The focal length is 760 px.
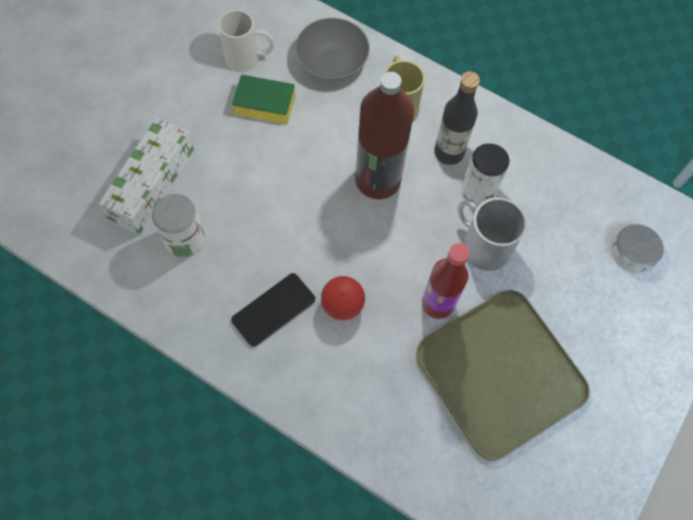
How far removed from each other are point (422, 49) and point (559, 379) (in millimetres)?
1402

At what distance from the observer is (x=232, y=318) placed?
1.32 meters

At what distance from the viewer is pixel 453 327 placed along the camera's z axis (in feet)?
4.36

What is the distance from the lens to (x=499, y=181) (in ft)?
4.40

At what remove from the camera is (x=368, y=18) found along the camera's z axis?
96.00 inches

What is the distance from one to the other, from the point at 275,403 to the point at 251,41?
0.68 metres

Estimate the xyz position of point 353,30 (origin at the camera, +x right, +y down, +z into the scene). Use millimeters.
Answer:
(13, -457, 1523)

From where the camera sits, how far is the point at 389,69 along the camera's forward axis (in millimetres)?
1415

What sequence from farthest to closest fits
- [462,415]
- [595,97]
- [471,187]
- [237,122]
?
[595,97] → [237,122] → [471,187] → [462,415]

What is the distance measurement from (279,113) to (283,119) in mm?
19

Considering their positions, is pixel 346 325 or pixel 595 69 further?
pixel 595 69

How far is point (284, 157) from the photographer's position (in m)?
1.45

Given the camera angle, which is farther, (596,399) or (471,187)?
(471,187)

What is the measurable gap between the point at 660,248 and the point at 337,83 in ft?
2.24

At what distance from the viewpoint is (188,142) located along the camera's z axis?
4.624ft

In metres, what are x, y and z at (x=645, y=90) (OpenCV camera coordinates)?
(0.923, -0.522, 2.358)

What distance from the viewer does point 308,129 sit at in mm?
1477
